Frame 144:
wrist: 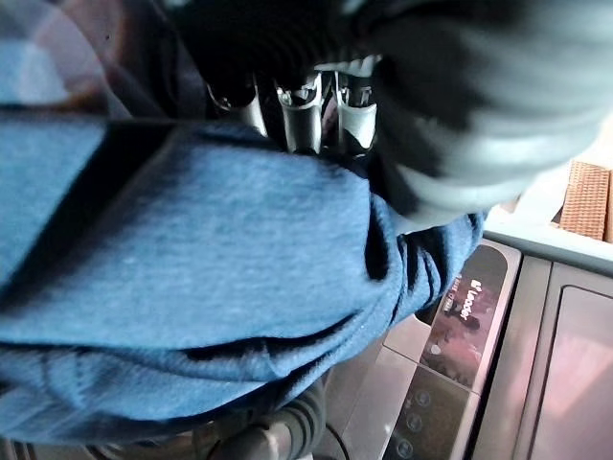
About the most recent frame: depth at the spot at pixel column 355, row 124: 12 centimetres
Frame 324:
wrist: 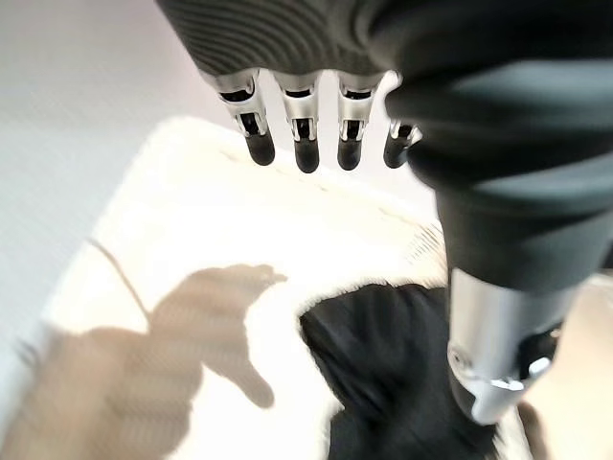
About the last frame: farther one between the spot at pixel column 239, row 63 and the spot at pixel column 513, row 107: the spot at pixel column 239, row 63
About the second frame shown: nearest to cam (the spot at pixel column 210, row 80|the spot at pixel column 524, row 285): the spot at pixel column 524, row 285
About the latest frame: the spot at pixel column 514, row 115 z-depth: 5 centimetres
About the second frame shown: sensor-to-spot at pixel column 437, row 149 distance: 6 centimetres
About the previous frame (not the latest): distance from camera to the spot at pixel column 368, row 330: 9 centimetres
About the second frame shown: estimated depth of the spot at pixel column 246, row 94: 12 centimetres
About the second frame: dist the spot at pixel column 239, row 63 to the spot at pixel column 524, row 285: 9 centimetres
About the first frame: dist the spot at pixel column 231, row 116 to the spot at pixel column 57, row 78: 5 centimetres
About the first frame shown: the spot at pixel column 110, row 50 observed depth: 10 centimetres
